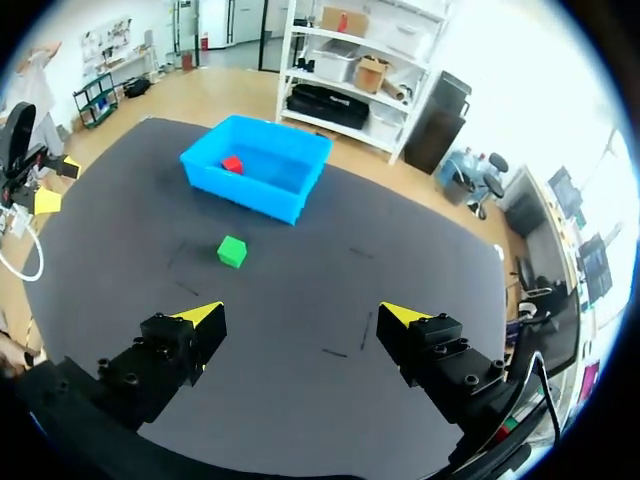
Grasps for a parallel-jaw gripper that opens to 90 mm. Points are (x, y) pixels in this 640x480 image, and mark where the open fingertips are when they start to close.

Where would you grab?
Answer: [[220, 275], [244, 234]]

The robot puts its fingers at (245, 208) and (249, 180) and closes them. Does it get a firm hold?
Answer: Yes

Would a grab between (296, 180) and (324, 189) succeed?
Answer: Yes

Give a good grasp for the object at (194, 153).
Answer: [[304, 174], [324, 183]]

